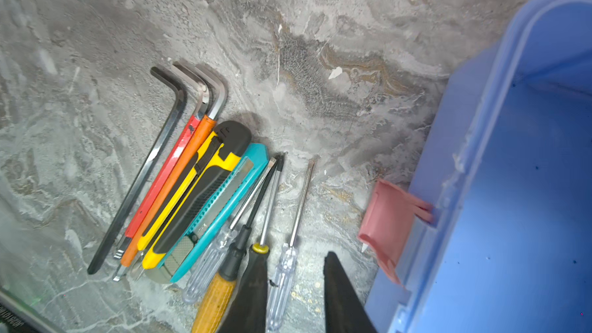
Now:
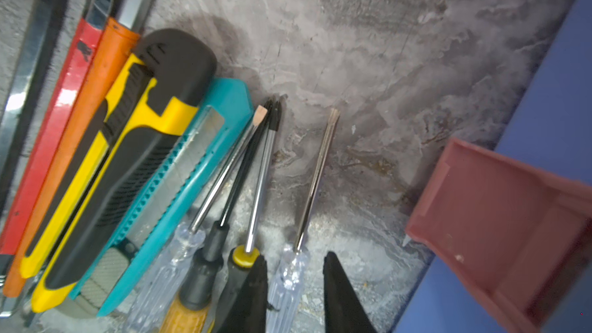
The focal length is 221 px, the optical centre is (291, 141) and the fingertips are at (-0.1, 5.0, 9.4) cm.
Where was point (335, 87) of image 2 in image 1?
[314, 148]
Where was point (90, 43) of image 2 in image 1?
[194, 125]
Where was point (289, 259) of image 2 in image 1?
[286, 250]
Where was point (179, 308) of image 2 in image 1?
[218, 278]
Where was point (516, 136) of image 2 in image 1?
[420, 179]
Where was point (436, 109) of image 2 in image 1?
[373, 162]
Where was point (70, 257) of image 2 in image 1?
[168, 234]
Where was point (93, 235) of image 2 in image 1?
[182, 222]
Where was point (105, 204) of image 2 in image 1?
[191, 205]
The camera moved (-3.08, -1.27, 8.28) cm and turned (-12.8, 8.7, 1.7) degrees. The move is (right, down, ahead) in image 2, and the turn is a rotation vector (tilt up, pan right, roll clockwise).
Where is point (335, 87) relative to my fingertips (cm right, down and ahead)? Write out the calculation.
In image 1: (314, 148)
Lens distortion: small
Corrected for the turn = (314, 148) rotated by (12.8, -8.7, -1.7) degrees = (280, 98)
Shift in x = 280 − 335 = -55 px
Pixels from centre = 280 − 291 = -11 px
Depth = (focal length × move right − pixels from centre × move ahead) ÷ shift = (221 × (-3.08) − (-11) × 8.28) ÷ (-55) = (-680.68 − (-91.08)) ÷ (-55) = -589.6 ÷ (-55) = 10.7 cm
Right of the camera ≈ 2.2 cm
Down from the camera ≈ -2.4 cm
Offset = (right, down, depth) − fingertips = (2.2, -2.4, 10.7) − (-0.1, 5.0, 9.4) = (2.3, -7.4, 1.3) cm
Between the fingers? no
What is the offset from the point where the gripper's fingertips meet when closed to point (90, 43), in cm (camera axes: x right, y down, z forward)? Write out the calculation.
In image 1: (194, 125)
Lens distortion: small
Corrected for the turn = (194, 125) rotated by (12.8, -8.7, -1.7) degrees = (144, 74)
Shift in x = 144 − 90 = 54 px
Pixels from centre = 144 − 291 = -147 px
Depth = (focal length × move right − pixels from centre × move ahead) ÷ shift = (221 × (-3.08) − (-147) × 8.28) ÷ 54 = (-680.68 − (-1217.16)) ÷ 54 = 536.48 ÷ 54 = 9.9 cm
Right of the camera ≈ -9.0 cm
Down from the camera ≈ -4.2 cm
Offset = (right, down, depth) − fingertips = (-9.0, -4.2, 9.9) − (-0.1, 5.0, 9.4) = (-8.9, -9.2, 0.5) cm
Between the fingers? no
